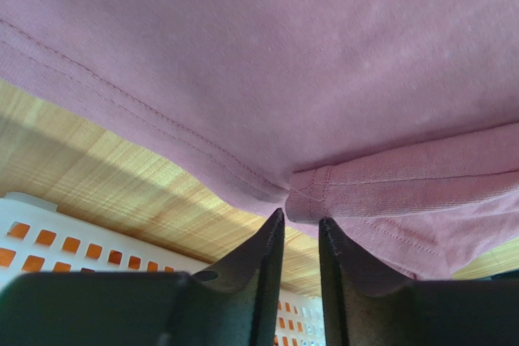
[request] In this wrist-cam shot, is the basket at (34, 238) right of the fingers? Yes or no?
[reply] no
